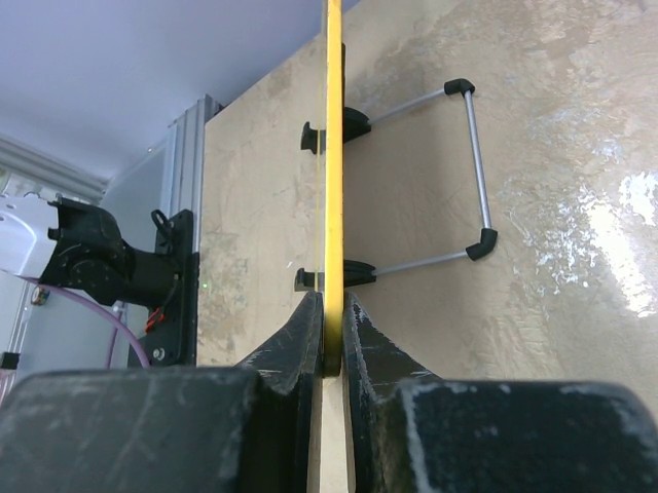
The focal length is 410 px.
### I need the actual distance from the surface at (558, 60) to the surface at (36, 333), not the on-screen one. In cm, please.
87.8 centimeters

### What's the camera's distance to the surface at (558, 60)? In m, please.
0.292 meters

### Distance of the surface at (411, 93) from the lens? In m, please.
0.369 meters

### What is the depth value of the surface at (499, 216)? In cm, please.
28.4 centimeters

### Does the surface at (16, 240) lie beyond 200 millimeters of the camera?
yes

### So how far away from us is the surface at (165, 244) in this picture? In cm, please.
52.0 centimeters

